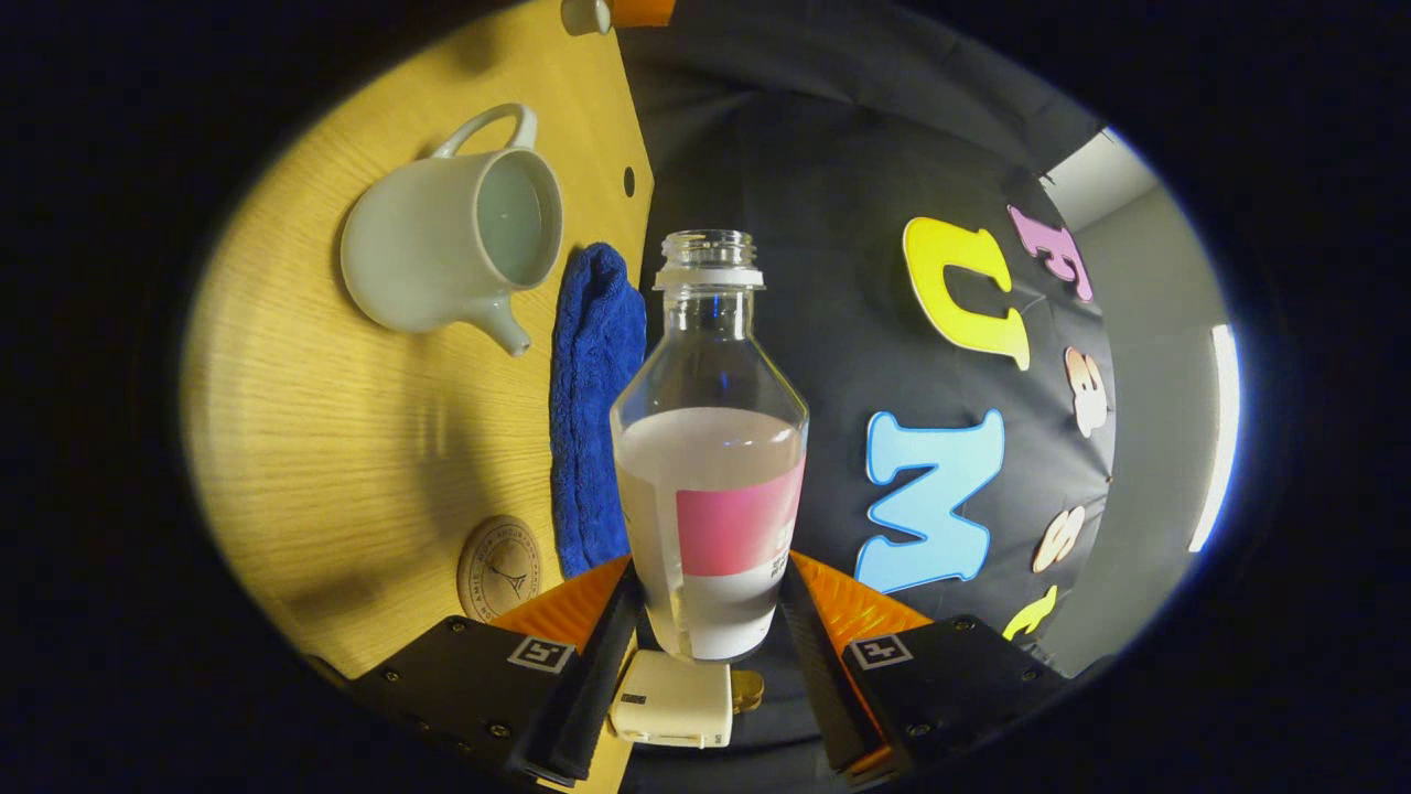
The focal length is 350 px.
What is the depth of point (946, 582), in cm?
44.3
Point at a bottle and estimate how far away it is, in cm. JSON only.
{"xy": [708, 409], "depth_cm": 8.4}
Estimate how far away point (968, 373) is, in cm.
47.6
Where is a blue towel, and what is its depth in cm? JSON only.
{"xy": [600, 326], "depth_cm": 27.6}
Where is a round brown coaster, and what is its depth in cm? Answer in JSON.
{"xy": [497, 571], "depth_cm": 15.1}
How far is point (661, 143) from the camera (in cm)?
46.8
